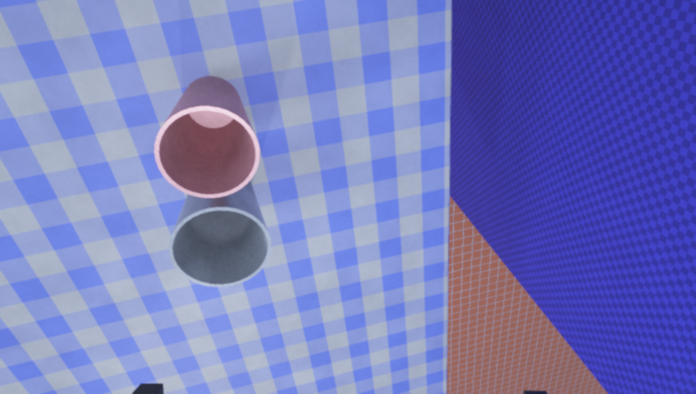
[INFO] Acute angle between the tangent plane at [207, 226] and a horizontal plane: 83°
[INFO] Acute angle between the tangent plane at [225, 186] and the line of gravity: 6°
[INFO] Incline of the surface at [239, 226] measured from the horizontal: 83°
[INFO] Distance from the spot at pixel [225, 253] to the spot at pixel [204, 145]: 4.0 in
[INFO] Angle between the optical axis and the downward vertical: 34°
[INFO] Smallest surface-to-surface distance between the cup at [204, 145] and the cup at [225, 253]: 0.4 in
